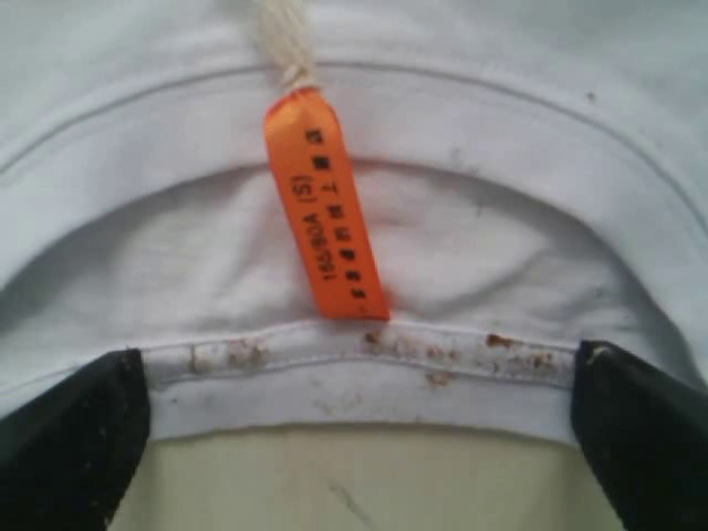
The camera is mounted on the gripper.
Along the camera's axes, how far is it from the T-shirt near (527, 137) to the orange neck tag near (311, 165) in each of left/right, up/down and forward/back? Give it in centimetres.
4.0 cm left / 0.7 cm down / 1.6 cm back
Is the orange neck tag more than 3 cm wide?
no
